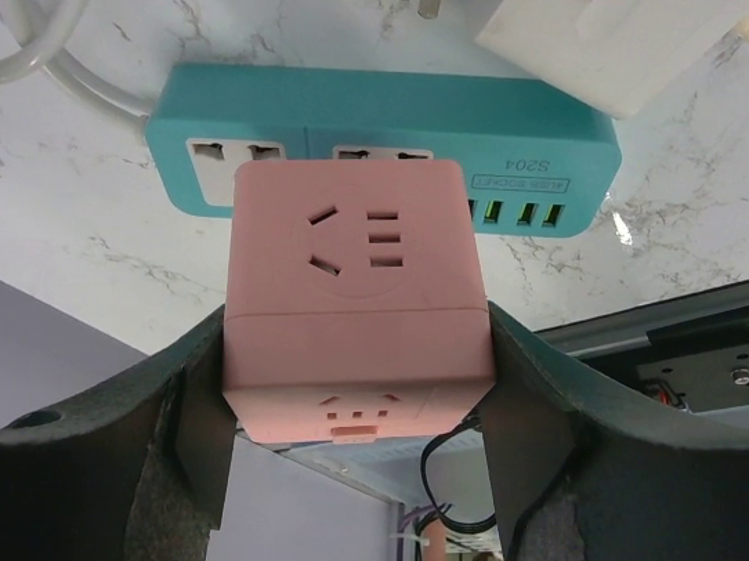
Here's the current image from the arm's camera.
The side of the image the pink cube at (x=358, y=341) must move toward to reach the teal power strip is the right.
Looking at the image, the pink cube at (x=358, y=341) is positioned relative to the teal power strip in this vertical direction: down.
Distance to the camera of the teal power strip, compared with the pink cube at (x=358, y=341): farther.
